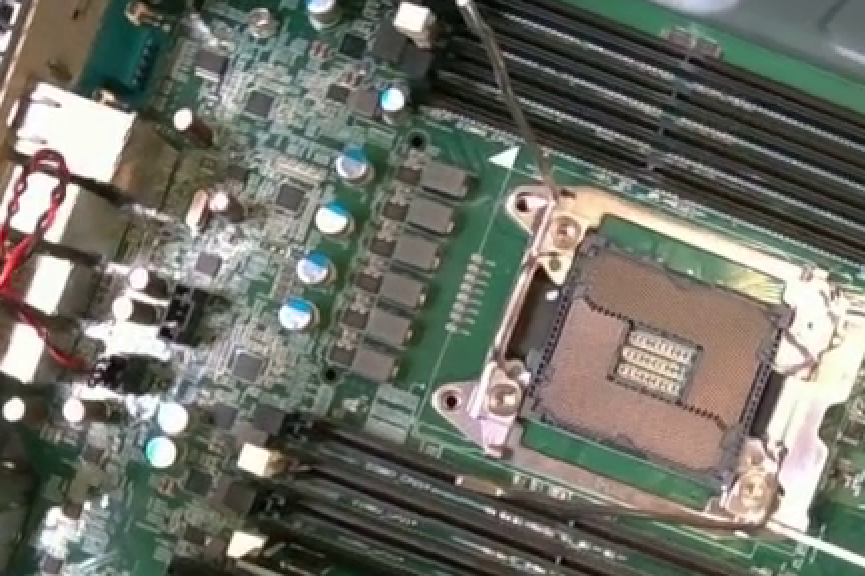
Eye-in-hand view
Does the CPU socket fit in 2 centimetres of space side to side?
no
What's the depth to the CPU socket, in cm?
roughly 21.2 centimetres
